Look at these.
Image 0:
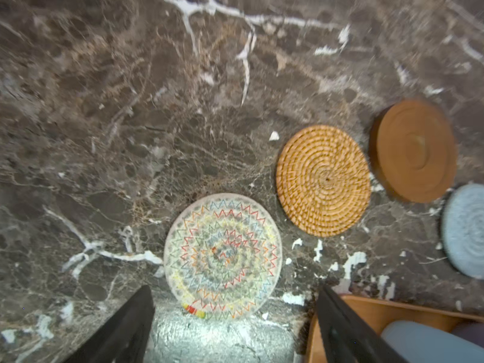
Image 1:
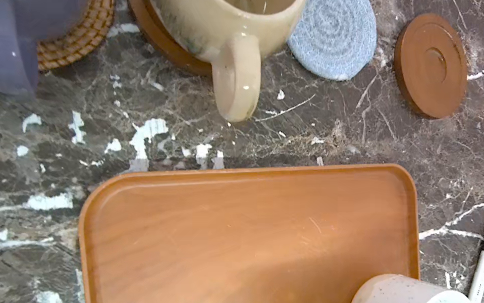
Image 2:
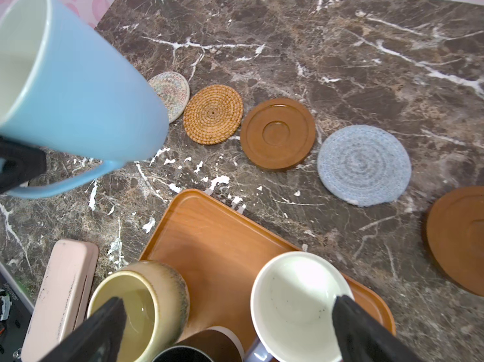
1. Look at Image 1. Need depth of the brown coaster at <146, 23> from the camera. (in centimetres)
It's roughly 28.4 cm from the lens.
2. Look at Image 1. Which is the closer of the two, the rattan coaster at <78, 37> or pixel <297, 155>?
The rattan coaster at <78, 37> is nearer the lens.
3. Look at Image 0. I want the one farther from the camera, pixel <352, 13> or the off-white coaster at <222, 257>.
The more distant is pixel <352, 13>.
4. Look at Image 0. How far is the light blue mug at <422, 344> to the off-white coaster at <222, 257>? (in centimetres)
It comes to 19.0 cm.
